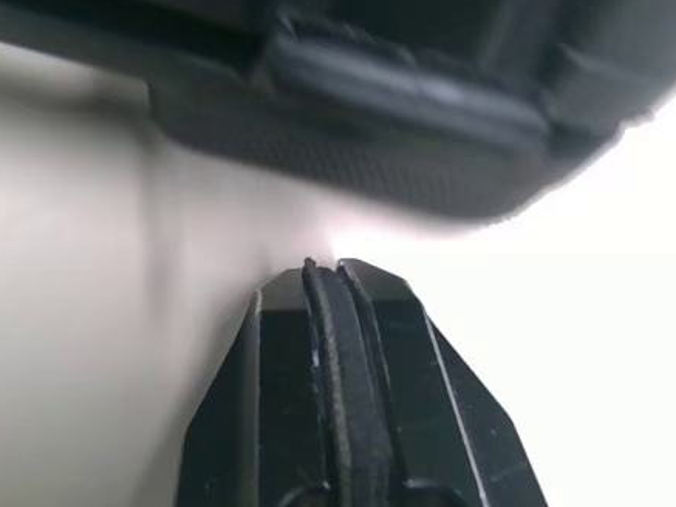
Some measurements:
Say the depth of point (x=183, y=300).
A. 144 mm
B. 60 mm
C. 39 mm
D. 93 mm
D
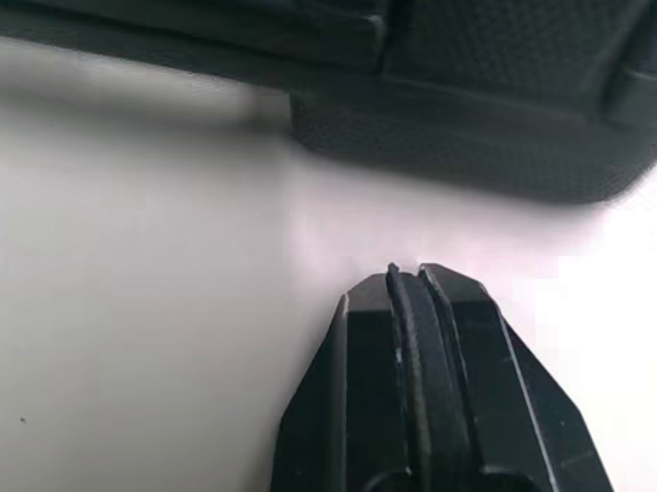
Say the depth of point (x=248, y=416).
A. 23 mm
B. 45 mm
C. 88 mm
C
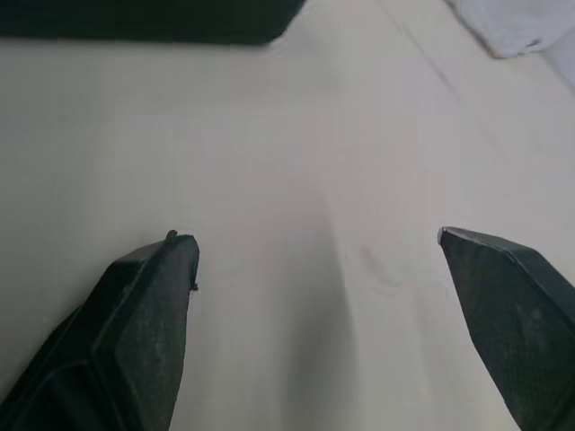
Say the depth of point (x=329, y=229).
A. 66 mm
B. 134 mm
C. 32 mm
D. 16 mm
B
